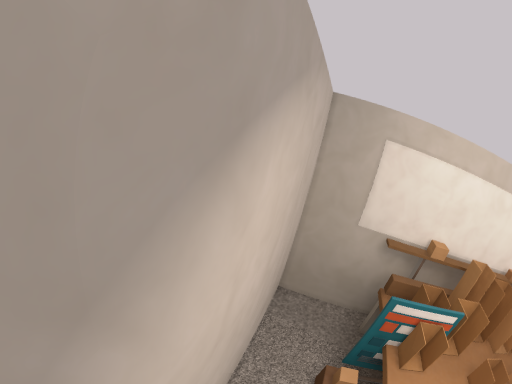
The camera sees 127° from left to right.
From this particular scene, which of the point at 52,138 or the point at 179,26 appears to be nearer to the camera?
the point at 52,138

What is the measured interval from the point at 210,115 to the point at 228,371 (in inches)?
74.10

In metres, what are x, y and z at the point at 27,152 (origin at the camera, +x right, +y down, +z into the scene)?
(-0.150, -0.026, 0.097)

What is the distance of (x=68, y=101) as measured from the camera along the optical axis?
116 mm

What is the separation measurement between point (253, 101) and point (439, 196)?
2.723 metres

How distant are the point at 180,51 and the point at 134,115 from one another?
0.086 meters

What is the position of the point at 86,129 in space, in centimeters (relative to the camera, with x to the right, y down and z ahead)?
(-13.0, -4.8, 14.0)

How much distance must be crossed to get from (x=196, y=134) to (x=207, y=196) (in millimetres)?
117

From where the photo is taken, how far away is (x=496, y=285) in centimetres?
136.7

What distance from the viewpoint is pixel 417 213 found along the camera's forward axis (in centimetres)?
224.8

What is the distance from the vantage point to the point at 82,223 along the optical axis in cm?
15.8

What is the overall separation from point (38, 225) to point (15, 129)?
0.072 meters

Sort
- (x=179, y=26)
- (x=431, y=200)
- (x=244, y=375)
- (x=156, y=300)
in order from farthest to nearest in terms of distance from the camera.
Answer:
(x=431, y=200) > (x=244, y=375) > (x=156, y=300) > (x=179, y=26)

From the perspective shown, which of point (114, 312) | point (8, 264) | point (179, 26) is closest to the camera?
point (8, 264)

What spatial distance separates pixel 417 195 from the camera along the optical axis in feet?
7.229

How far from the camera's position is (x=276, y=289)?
3.126m

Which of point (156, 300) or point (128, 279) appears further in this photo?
point (156, 300)

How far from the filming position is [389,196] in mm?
2336

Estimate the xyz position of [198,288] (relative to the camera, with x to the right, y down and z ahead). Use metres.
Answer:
(-0.120, 0.201, 0.443)

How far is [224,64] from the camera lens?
288 millimetres

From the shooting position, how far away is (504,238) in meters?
1.777

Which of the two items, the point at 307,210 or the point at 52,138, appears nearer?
the point at 52,138

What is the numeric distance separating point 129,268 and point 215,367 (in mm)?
1009
